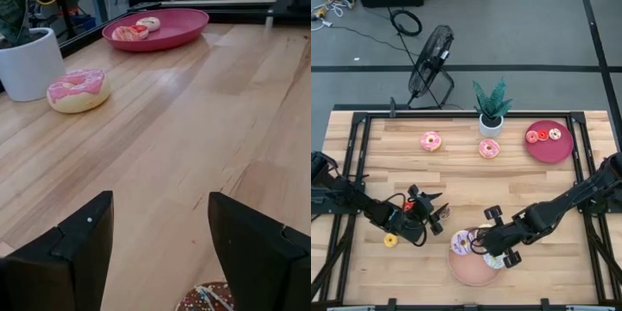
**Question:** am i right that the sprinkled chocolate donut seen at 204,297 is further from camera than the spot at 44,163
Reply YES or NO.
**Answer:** NO

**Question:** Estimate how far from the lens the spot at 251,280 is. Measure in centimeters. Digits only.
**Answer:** 7.5

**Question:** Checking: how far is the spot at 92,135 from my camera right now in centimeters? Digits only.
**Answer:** 30.5

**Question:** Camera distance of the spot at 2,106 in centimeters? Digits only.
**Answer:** 38.8

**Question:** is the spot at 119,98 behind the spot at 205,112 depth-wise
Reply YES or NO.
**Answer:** YES

